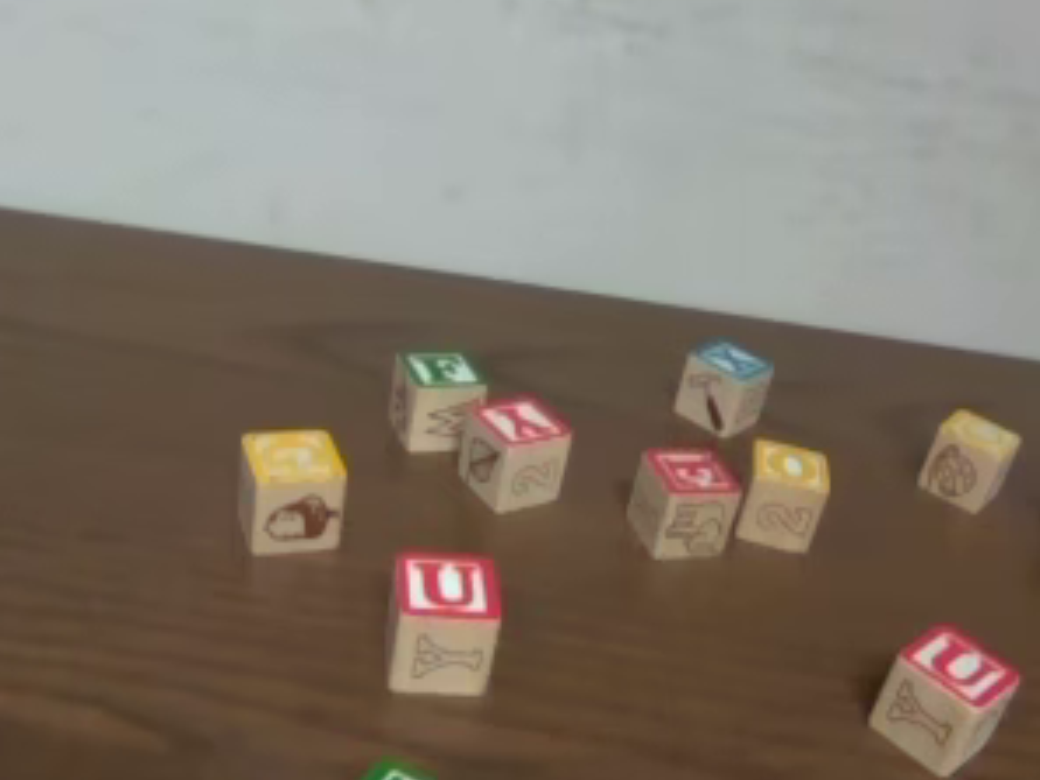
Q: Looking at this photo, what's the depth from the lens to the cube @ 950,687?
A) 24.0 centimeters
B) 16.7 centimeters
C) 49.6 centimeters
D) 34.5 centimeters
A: D
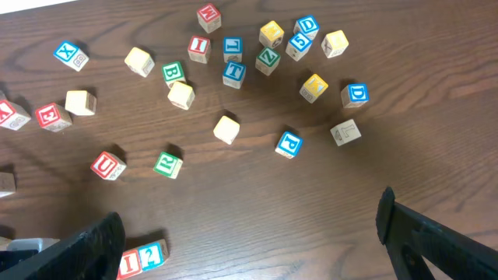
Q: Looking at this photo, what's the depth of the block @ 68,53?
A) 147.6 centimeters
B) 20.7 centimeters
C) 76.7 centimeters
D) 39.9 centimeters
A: D
